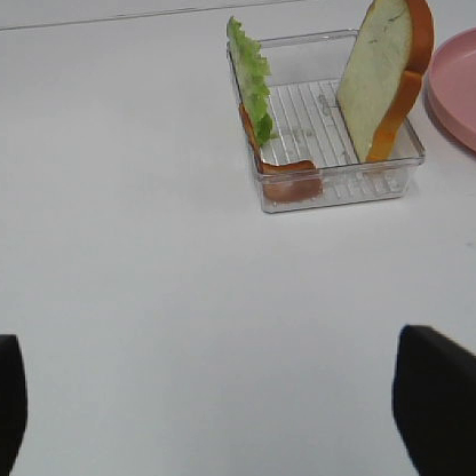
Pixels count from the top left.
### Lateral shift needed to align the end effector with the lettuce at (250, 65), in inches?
1.7 inches right.

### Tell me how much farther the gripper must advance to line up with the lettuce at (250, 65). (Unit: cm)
39.2 centimetres.

